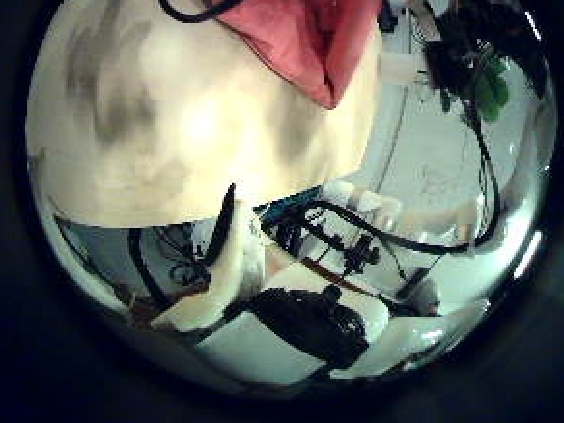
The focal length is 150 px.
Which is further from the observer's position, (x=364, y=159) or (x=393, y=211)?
(x=364, y=159)

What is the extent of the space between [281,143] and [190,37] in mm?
204

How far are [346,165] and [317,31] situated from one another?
54.3 cm

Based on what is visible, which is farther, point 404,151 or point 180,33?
point 404,151

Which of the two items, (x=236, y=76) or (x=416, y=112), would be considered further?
(x=416, y=112)

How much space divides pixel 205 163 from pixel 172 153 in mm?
42

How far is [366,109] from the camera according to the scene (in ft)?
1.531

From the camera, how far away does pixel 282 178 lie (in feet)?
0.976

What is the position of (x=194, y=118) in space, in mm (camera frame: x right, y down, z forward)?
(-97, -85, 119)

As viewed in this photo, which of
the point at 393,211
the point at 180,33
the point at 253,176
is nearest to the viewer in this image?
the point at 180,33

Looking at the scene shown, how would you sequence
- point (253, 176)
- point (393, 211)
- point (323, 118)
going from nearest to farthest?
point (253, 176) → point (323, 118) → point (393, 211)

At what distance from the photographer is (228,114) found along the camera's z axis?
0.462 ft

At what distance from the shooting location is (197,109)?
0.375 feet

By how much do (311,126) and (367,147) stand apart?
110.8cm

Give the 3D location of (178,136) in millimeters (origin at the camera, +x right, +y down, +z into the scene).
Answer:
(-111, -64, 122)

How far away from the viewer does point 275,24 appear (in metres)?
0.065

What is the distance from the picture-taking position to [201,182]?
178mm

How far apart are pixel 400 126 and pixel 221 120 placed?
1349 millimetres

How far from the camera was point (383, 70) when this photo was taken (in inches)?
14.51

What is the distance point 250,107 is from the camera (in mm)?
150

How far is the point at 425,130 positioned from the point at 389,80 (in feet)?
2.258

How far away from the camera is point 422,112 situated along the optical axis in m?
0.671

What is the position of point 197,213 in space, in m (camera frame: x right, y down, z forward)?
(-0.118, 0.012, 0.205)
